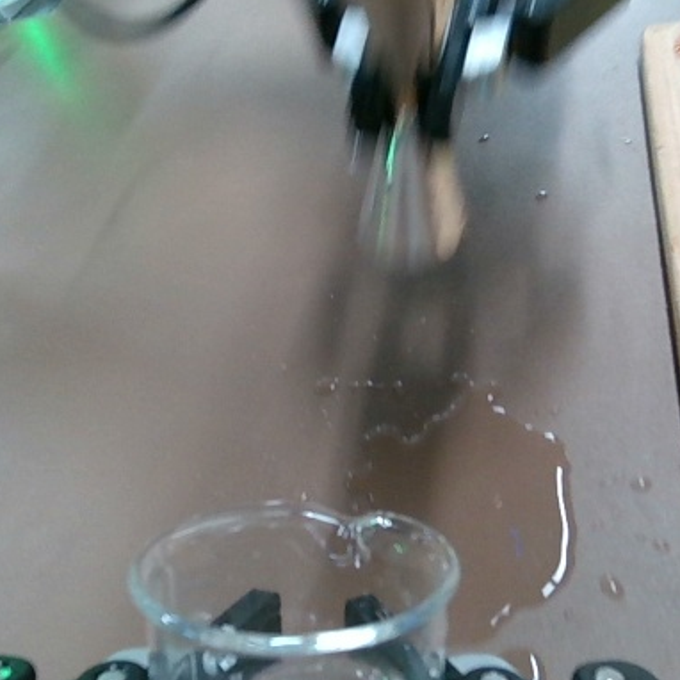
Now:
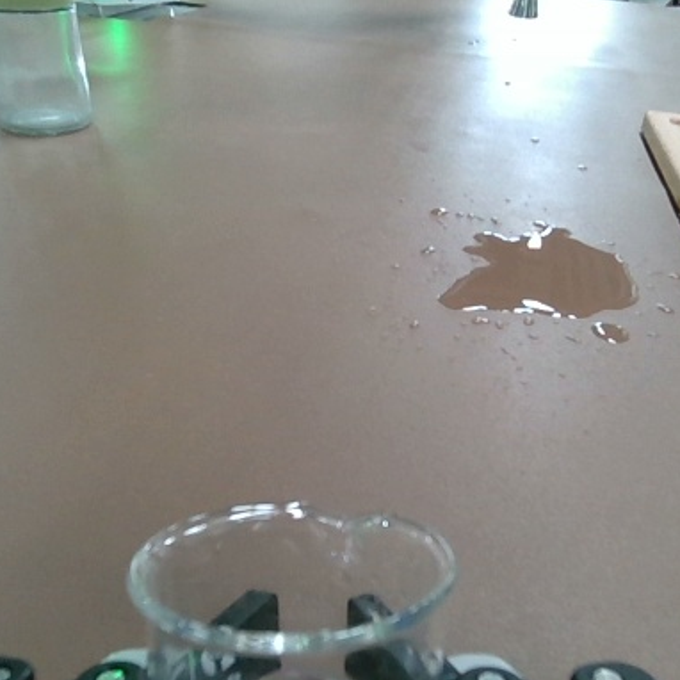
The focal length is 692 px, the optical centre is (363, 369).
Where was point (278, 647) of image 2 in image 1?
moved
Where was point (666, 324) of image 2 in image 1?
[606, 639]
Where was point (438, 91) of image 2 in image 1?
hidden
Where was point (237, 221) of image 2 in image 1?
[81, 485]
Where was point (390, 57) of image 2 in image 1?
out of view
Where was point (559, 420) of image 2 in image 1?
out of view
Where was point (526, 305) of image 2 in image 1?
hidden
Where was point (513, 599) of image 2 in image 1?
out of view
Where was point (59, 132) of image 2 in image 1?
out of view
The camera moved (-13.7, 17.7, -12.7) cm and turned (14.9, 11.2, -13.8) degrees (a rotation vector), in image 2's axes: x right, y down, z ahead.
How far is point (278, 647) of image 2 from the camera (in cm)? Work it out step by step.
Same point in image 1: it moved, so can't triangulate
Estimated depth ≈ 9.8 cm
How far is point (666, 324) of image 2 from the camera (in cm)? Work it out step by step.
Same point in image 1: (606, 639)
Lens distortion: small
With the camera's turn undone = (606, 639) rotated by (-14.9, -11.2, 13.8) degrees = (388, 900)
Shift in y = 900 - 324 = 576 px
Pixels from centre = 900 - 369 = 531 px
Depth = (focal length × move down - pixels from centre × move ahead) / shift = (692 × 17.7 - 531 × (-12.7)) / 576 = (12248.4 - (-6743.7)) / 576 = 18992.1 / 576 = 33.0 cm
